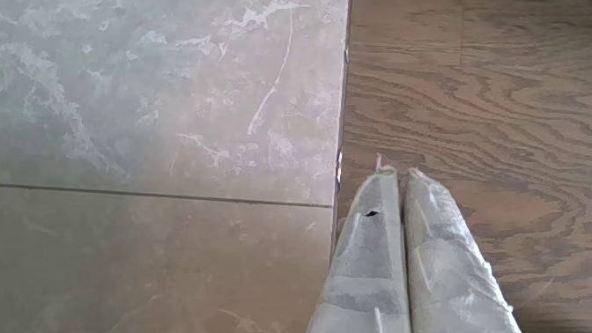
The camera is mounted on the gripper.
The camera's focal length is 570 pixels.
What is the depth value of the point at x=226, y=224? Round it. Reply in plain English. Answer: The point at x=226, y=224 has a depth from the camera of 0.64 metres.
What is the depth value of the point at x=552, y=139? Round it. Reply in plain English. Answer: The point at x=552, y=139 has a depth from the camera of 0.62 metres.
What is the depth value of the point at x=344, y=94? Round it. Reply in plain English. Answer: The point at x=344, y=94 has a depth from the camera of 0.66 metres.
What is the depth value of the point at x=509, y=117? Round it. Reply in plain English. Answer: The point at x=509, y=117 has a depth from the camera of 0.63 metres.
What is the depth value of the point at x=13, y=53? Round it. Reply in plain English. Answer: The point at x=13, y=53 has a depth from the camera of 0.71 metres.
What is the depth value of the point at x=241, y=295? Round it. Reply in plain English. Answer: The point at x=241, y=295 has a depth from the camera of 0.63 metres.
